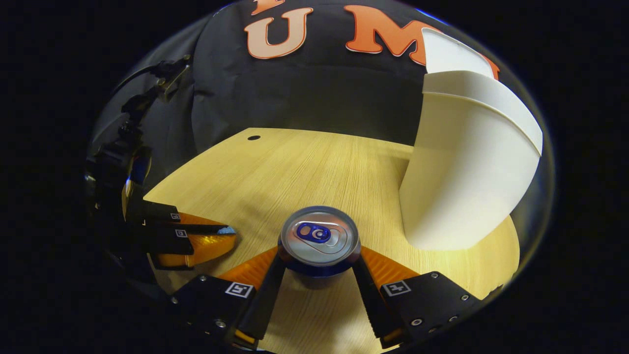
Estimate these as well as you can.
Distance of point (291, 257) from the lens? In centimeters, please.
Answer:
About 9.7cm
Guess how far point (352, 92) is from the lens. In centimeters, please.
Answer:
About 46.7cm
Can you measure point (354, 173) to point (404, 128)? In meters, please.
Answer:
About 0.339m
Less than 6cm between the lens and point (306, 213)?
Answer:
No
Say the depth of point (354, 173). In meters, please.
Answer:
About 0.400m
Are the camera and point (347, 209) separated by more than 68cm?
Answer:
No
